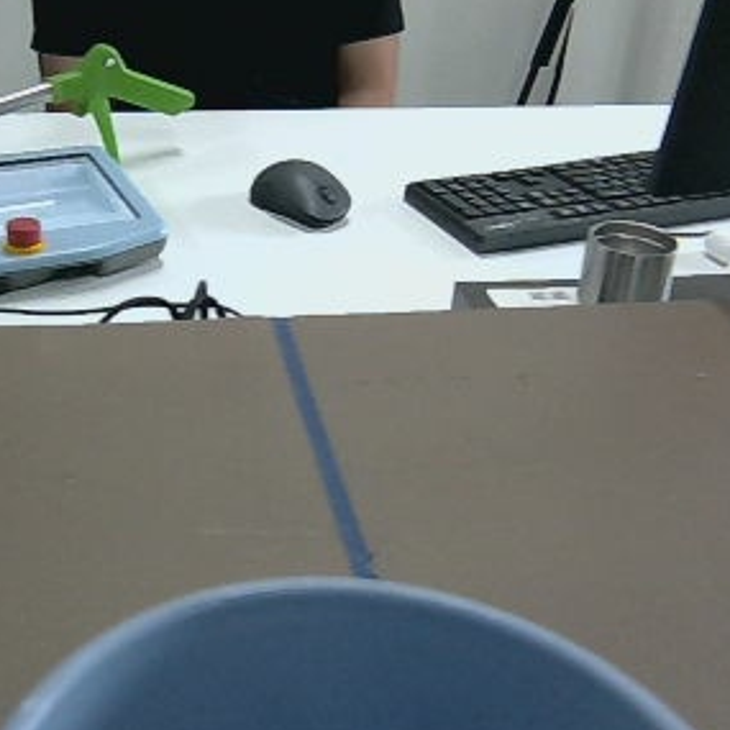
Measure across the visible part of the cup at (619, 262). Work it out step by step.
Real size ≈ 5.3 cm
Opposite edges: (585, 262), (672, 262)
Apparent size = 672 - 585 = 87 px
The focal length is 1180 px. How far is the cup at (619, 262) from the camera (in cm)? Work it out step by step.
Distance = focal length * real size / apparent size = 1180 * 5.3 / 87 = 71.9 cm
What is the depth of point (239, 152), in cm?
123.4
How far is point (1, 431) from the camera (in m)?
0.584
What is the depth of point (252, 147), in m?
1.251
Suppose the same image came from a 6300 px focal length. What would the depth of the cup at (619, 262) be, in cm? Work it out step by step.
Distance = focal length * real size / apparent size = 6300 * 5.3 / 87 = 383.8 cm
